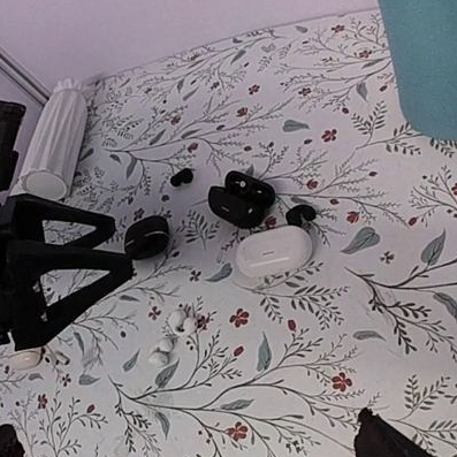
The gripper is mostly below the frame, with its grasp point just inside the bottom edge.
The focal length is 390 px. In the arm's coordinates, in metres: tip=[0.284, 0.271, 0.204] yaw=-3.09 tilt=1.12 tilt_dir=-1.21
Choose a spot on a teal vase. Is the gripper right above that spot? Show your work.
Teal vase: pixel (434, 13)
Where the gripper would land: (339, 454)
Gap right in the picture ≈ 0.161 m
Gap up in the picture ≈ 0.225 m
Picture right, in the arm's axes = (cos(yaw), sin(yaw)) = (cos(-3.09), sin(-3.09)) = (-0.999, -0.052)
Picture up, in the arm's axes = (-sin(yaw), cos(yaw)) = (0.052, -0.999)
Move = gap right × picture right + gap up × picture up = 0.161 × (-0.999, -0.052) + 0.225 × (0.052, -0.999) = (-0.149, -0.233) m
Goal = tip + move = (0.284, 0.271) + (-0.149, -0.233) = (0.135, 0.038) m
Length of the move = √((-0.149)² + (-0.233)²) = 0.277 m
Lined up (within 0.02 m)? 0.277 ≥ 0.02, so no
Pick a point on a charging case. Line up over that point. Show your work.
Charging case: pixel (279, 250)
Where the gripper would land: (339, 454)
Gap right in the picture ≈ -0.017 m
Gap up in the picture ≈ 0.162 m
Picture right, in the arm's axes = (cos(yaw), sin(yaw)) = (cos(-3.09), sin(-3.09)) = (-0.999, -0.052)
Picture up, in the arm's axes = (-sin(yaw), cos(yaw)) = (0.052, -0.999)
Move = gap right × picture right + gap up × picture up = -0.017 × (-0.999, -0.052) + 0.162 × (0.052, -0.999) = (0.025, -0.161) m
Goal = tip + move = (0.284, 0.271) + (0.025, -0.161) = (0.309, 0.110) m
Length of the move = √(0.025² + (-0.161)²) = 0.163 m
Lined up before moving (within 0.02 m)? 0.163 ≥ 0.02, so no
